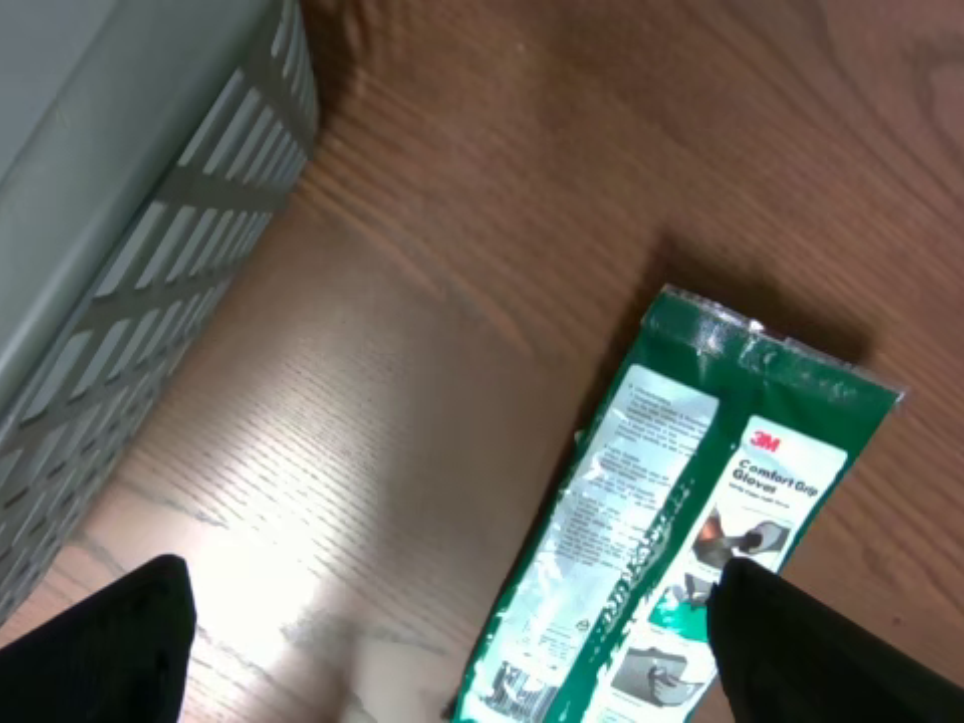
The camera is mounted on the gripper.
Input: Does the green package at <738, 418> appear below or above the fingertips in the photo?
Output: above
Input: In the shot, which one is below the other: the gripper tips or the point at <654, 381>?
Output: the gripper tips
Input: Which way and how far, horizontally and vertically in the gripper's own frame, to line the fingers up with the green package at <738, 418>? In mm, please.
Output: 153 mm right; 105 mm down
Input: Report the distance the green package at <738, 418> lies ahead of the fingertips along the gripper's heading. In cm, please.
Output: 22.4 cm
